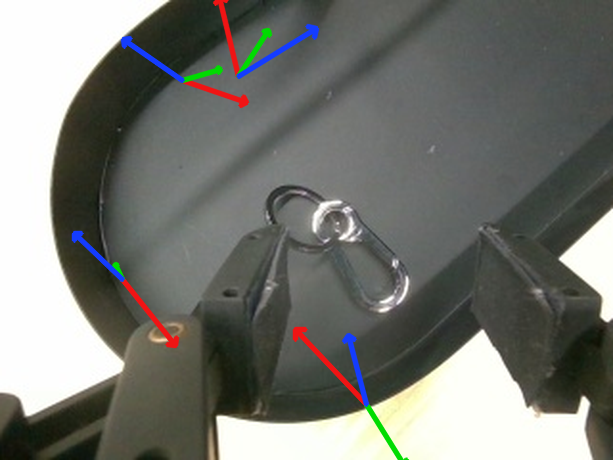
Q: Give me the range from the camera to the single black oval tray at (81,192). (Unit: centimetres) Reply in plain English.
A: The camera is 15.6cm from the single black oval tray at (81,192).
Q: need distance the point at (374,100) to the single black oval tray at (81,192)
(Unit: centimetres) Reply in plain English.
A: Best guess: 11.7cm.
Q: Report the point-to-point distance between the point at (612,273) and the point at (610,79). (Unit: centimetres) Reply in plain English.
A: The distance is about 8.7cm.
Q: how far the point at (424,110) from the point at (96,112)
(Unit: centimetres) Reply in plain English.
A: roughly 12.6cm
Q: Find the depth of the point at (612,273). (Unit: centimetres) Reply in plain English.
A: Depth: 16.4cm.
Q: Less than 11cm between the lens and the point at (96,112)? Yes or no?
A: No
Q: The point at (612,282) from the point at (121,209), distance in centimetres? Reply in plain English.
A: Straight line: 20.2cm.
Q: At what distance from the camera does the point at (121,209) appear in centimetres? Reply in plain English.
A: Maybe 16.7cm.
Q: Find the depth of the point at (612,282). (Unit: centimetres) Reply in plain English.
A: Approximately 16.4cm.
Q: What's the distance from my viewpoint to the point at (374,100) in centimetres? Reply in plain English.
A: It's 17.2cm away.
